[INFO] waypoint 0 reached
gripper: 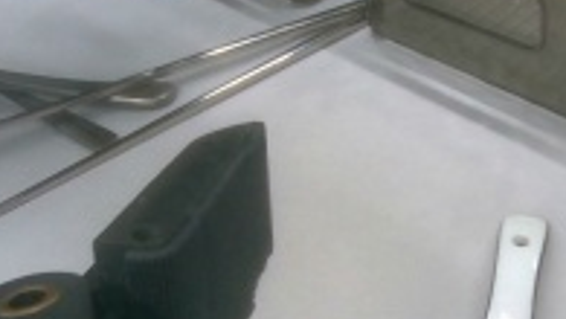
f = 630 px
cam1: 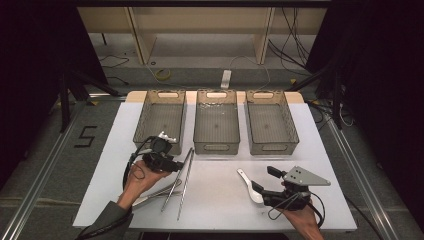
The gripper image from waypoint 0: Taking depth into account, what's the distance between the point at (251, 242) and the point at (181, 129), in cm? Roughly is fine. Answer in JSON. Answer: {"answer_cm": 23}
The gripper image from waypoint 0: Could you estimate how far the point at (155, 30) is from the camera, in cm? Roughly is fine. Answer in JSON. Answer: {"answer_cm": 40}
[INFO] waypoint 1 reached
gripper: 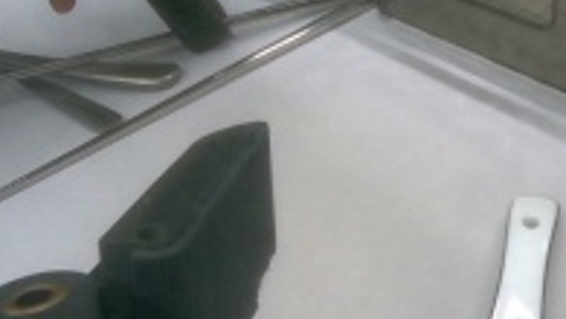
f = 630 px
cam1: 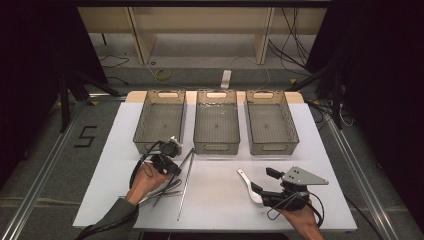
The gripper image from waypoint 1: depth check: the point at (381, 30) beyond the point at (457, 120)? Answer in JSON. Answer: {"answer": true}
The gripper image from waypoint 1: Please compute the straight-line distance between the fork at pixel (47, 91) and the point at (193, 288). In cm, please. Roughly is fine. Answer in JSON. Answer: {"answer_cm": 30}
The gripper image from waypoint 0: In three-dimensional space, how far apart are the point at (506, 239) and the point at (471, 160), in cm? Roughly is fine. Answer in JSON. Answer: {"answer_cm": 5}
